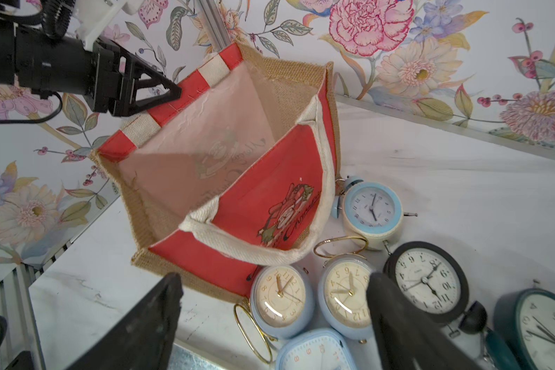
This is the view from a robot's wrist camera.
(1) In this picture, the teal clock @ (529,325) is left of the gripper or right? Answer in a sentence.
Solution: To grasp the teal clock @ (529,325), the jaws have to slide right.
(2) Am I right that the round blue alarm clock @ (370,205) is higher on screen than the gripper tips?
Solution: Yes.
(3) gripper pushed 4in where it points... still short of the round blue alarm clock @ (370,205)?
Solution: Yes.
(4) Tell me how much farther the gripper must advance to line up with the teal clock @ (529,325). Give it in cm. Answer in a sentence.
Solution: Moving straight along its axis, the tool tip reaches the level of the teal clock @ (529,325) after 7.6cm.
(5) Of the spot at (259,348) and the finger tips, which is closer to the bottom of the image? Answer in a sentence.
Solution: The spot at (259,348) is nearer the bottom of the image than the finger tips.
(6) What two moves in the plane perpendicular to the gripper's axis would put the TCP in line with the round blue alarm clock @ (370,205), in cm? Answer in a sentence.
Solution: In the gripper frame, pointing the fingers straight at the round blue alarm clock @ (370,205) calls for a shift of 13.9cm to the right and 12.7cm down.
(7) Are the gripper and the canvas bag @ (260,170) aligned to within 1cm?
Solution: No.
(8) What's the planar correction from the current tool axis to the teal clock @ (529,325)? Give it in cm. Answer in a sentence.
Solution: To center the teal clock @ (529,325) on the tool axis, the gripper moves 25.1cm to the right and 15.6cm down.
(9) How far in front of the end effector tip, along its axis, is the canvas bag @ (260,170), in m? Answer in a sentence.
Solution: Counting only the direction the gripper points, the canvas bag @ (260,170) is ahead of the jaw tips by 0.121m.
